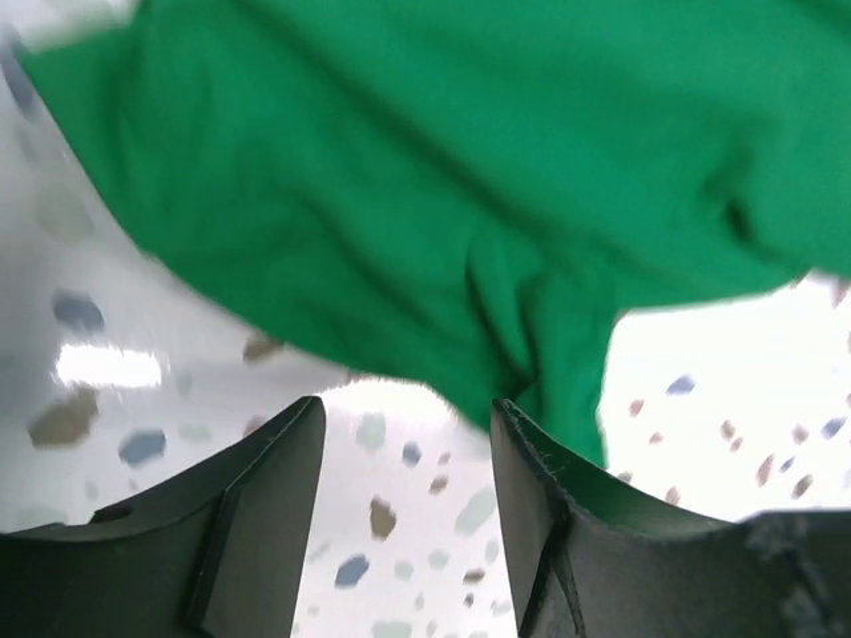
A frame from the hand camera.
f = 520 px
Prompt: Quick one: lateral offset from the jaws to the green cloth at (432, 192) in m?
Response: 0.008m to the right, roughly.

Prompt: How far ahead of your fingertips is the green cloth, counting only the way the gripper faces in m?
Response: 0.084m more.

